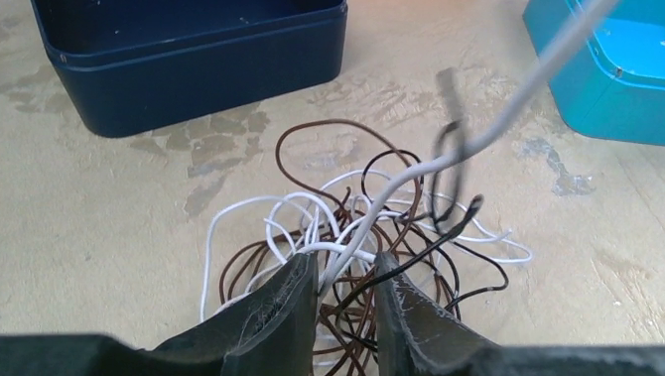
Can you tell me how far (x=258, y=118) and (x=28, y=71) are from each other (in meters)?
0.161

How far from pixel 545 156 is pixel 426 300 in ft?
0.815

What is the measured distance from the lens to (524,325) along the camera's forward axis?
22.2 cm

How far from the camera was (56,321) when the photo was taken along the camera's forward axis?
0.208 metres

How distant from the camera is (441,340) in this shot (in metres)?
0.073

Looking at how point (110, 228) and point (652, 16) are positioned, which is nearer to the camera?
point (110, 228)

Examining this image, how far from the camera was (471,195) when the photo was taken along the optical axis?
273mm

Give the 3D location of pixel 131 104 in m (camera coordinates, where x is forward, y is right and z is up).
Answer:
(0.263, -0.119, 0.049)

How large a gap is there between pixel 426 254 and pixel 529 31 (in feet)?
0.952

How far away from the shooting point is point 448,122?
312 millimetres

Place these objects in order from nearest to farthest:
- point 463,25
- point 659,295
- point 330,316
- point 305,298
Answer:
point 305,298
point 330,316
point 659,295
point 463,25

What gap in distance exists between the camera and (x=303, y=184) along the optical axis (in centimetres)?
26.7

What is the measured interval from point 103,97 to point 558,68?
1.035ft

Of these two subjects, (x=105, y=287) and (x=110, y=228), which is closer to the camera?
(x=105, y=287)

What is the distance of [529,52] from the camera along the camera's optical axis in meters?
0.380

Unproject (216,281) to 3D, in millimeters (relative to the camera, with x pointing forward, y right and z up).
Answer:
(226, -59, -48)

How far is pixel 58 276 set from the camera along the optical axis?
0.727 feet

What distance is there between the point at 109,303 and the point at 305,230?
0.102m

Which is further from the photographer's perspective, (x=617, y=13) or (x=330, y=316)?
(x=617, y=13)

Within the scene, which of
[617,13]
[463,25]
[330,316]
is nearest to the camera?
[330,316]

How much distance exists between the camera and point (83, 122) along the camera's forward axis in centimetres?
27.6

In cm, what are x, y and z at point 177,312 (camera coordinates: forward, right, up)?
(21.5, -7.6, -6.1)

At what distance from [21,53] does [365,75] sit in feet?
0.810
